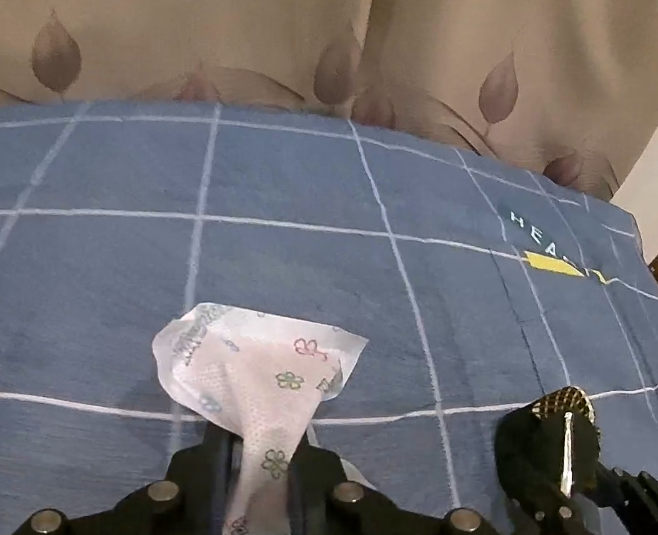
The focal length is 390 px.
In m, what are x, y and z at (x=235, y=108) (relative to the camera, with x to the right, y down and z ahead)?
(-0.078, -0.146, 0.321)

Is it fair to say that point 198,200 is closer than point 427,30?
Yes

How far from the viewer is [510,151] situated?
1.381 feet

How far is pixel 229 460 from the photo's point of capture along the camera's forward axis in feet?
0.283

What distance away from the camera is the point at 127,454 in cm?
12.0

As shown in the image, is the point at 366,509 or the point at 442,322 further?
the point at 442,322

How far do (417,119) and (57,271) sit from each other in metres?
0.352

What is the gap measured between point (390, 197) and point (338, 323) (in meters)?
0.130

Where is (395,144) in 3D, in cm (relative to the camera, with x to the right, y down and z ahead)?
(6.5, -11.5, 34.7)

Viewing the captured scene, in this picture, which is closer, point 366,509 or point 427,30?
point 366,509

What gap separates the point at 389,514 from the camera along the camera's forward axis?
6.9 cm

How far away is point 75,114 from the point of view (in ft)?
0.871

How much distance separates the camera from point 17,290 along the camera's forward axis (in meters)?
0.149

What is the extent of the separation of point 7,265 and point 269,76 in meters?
0.269

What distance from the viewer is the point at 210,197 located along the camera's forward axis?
0.766 ft

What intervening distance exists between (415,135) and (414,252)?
0.194 metres

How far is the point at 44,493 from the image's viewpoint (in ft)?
0.314

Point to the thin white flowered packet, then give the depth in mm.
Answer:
[261,383], 106 mm
